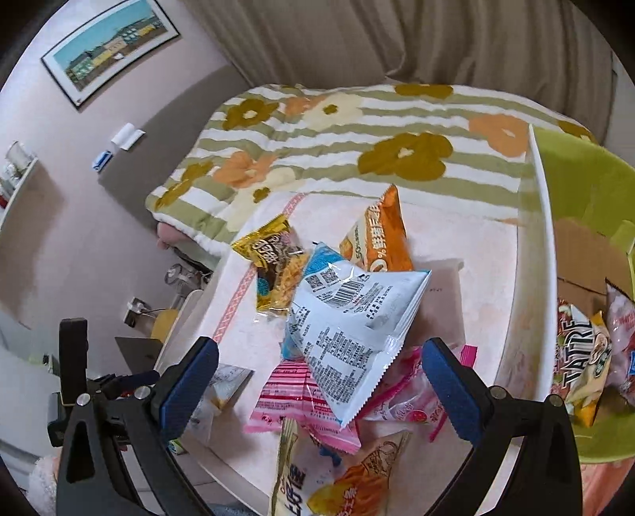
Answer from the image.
* **closer to camera (the point at (x=393, y=71) vs the point at (x=202, y=386)):** the point at (x=202, y=386)
* **true distance the point at (x=324, y=155) to the point at (x=451, y=179):** 0.416 m
* **distance from camera to the point at (x=334, y=283):** 0.167 m
